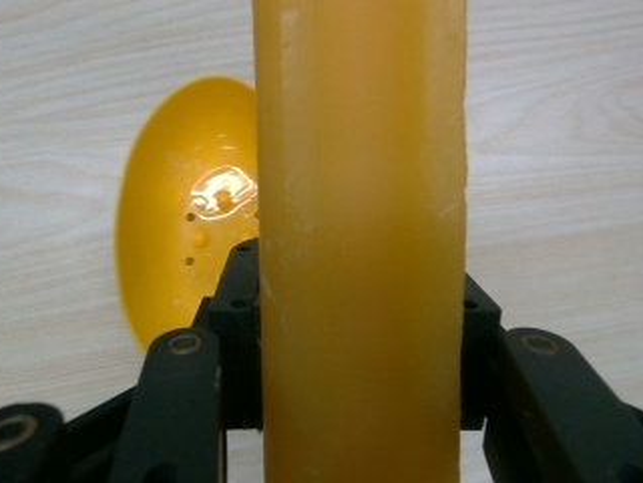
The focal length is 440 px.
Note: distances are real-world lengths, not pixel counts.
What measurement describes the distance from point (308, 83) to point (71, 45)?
9.20 inches

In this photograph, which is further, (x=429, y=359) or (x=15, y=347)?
(x=15, y=347)

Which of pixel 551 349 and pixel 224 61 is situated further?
pixel 224 61

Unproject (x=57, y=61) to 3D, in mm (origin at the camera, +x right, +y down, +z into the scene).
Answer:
(-145, -99, 230)

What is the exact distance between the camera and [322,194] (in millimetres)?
63

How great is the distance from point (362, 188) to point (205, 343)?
0.037m

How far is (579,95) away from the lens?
262mm

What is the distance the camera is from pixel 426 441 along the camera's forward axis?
69 mm

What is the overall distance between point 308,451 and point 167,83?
22.2cm

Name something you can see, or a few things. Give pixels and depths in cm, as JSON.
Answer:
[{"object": "translucent amber-yellow plastic block", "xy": [360, 242], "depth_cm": 6.4}]

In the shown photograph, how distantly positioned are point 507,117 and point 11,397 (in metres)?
0.307

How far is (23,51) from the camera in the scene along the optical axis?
8.98 inches

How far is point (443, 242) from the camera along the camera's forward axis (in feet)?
0.219

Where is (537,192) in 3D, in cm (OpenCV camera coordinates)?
(12.2, -2.8, 25.3)

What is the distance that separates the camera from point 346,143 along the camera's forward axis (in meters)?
0.062

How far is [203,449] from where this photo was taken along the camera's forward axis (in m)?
0.051

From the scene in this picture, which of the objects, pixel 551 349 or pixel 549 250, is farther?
pixel 549 250

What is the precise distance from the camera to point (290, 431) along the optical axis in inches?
2.74
